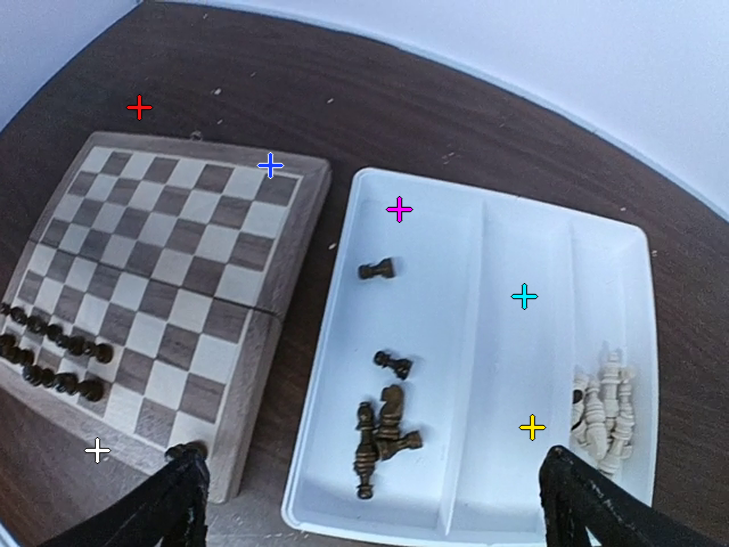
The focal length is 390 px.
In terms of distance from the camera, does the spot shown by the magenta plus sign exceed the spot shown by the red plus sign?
no

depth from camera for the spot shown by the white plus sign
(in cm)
~24.1 centimeters

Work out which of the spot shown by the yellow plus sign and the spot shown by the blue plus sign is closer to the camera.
the spot shown by the yellow plus sign

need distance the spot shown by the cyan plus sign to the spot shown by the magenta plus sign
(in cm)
~13.2 centimeters

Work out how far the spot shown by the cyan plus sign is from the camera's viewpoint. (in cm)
~30.7 centimeters

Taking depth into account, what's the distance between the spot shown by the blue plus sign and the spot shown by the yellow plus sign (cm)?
~30.8 centimeters

